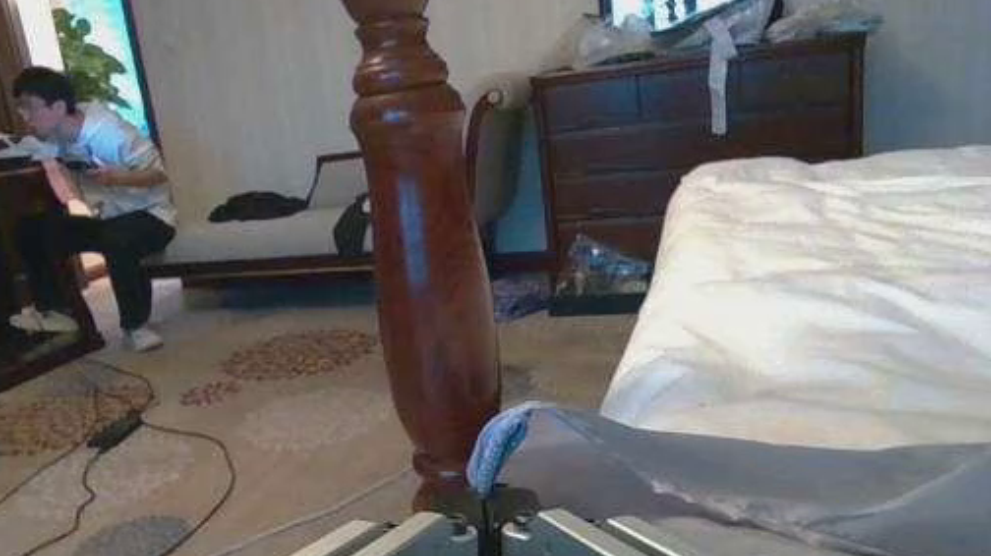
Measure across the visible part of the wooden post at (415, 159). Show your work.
Real size ≈ 7.6 cm
Opposite edges: (366, 167), (461, 153)
Apparent size = sqrt((461 - 366)^2 + (167 - 153)^2) = 96 px
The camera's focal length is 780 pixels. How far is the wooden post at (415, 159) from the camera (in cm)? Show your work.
Depth = focal length * real size / apparent size = 780 * 7.6 / 96 = 61.8 cm
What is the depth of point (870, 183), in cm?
122.9
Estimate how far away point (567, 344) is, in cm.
262.0
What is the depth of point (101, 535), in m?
1.71
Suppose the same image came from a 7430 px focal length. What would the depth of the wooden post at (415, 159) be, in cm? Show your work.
Depth = focal length * real size / apparent size = 7430 * 7.6 / 96 = 588.2 cm
